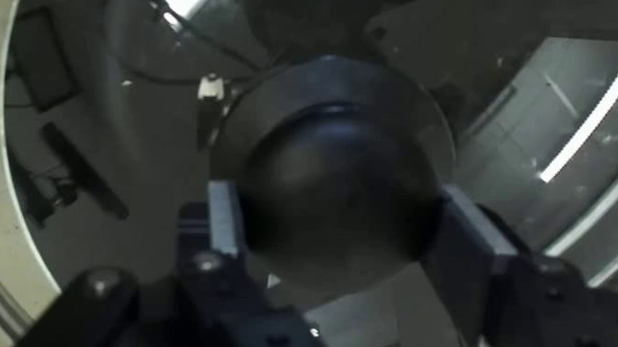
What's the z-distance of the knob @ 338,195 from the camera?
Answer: 16.4 cm.
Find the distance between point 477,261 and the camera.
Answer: 14.6 cm.
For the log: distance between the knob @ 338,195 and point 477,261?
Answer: 3.5 cm.
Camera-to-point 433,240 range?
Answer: 17.1 cm.
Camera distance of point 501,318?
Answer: 13.8 cm.
